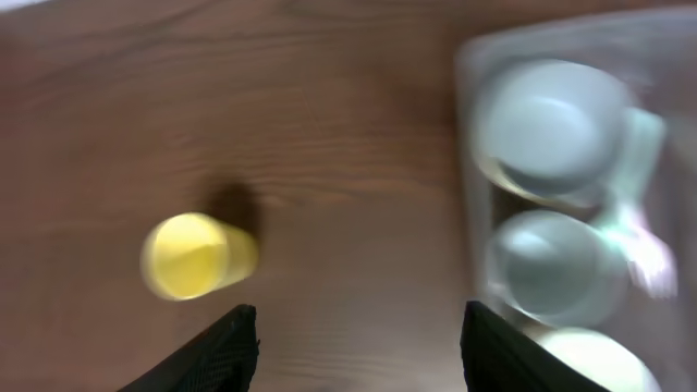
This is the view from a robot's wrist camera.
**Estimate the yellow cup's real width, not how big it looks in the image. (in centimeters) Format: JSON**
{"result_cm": 7.7}

